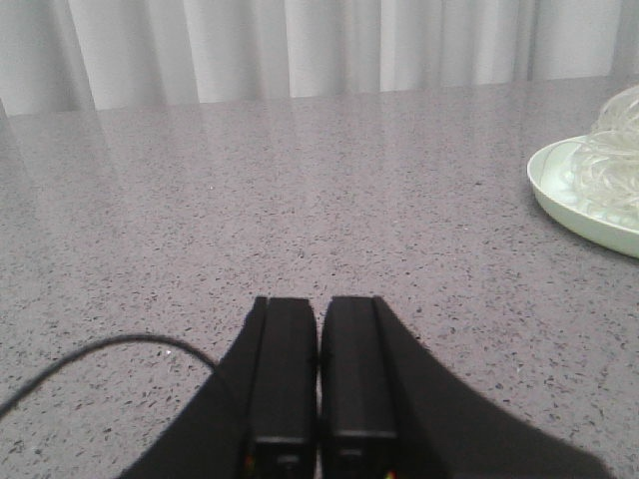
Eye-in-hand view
- distance camera point [204, 228]
Roughly is fine.
- 0.34m
- How far from the camera would you say point [57, 268] is? Roughly is fine.
- 0.30m
- How far is it from point [518, 425] over to point [522, 160]? Roughly is fine.
- 0.38m
- what depth is point [183, 157] at
Roughly is fine.
- 0.49m
- Could you estimate how far point [518, 425] is from the camera? Roughly is fine.
- 0.07m
- Checking: how far is point [57, 268] from point [286, 183]? Roughly is fine.
- 0.18m
- How much distance separates the camera from point [82, 243]? Roughly is fine.
- 0.33m
- How far does point [286, 183] lie from the point of view of this shot? Roughly is fine.
- 0.40m
